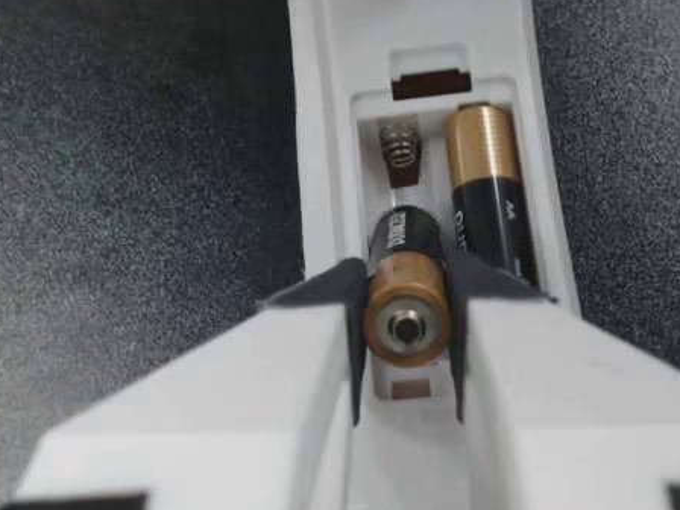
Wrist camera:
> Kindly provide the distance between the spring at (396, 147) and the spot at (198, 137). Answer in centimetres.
5.1
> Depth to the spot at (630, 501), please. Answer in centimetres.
6.1
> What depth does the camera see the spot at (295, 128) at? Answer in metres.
0.219
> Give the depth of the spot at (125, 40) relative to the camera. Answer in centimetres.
23.4
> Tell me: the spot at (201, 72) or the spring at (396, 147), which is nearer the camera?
spring at (396, 147)
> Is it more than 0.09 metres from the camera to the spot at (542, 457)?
Nope
